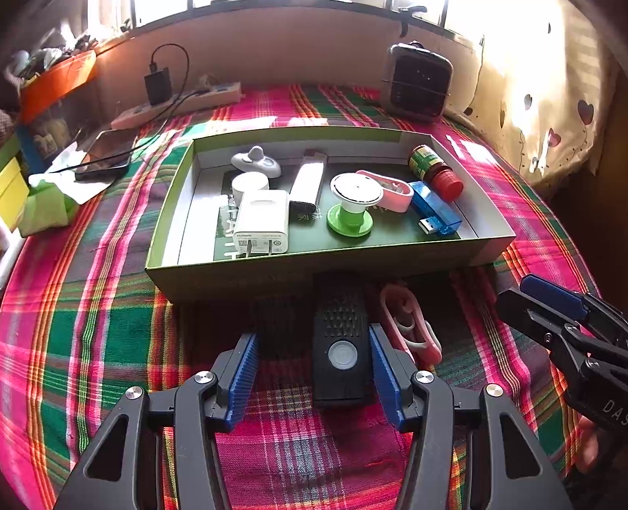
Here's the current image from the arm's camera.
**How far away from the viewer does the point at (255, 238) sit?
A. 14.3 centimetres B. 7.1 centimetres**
A

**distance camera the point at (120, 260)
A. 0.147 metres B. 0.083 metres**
A

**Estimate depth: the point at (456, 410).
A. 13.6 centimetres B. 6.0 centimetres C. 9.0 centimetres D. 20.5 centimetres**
B

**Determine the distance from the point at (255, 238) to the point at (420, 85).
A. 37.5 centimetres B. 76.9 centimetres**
A

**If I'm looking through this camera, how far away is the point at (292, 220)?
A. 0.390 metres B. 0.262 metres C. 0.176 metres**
C

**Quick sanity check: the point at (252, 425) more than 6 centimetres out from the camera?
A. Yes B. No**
A

